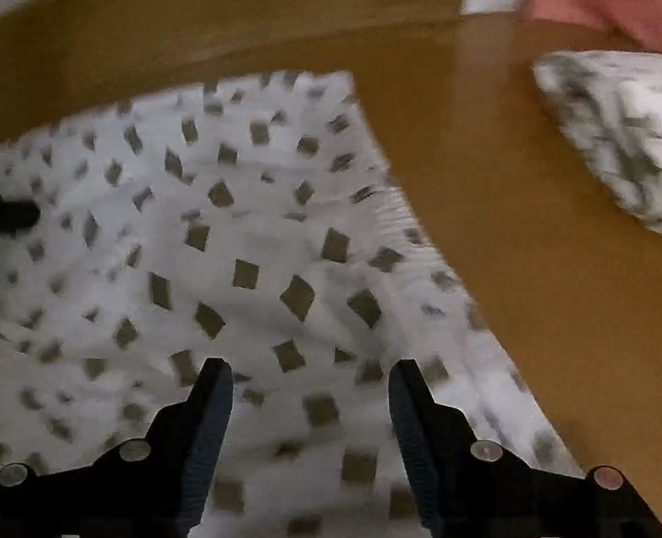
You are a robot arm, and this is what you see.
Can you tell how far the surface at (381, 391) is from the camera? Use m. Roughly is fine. 0.18 m
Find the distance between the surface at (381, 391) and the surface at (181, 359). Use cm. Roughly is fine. 10 cm
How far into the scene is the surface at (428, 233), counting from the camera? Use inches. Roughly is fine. 9 in
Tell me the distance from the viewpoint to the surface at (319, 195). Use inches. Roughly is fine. 10 in
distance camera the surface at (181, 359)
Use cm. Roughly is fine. 20 cm
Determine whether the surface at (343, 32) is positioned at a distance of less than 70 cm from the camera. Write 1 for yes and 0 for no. 1
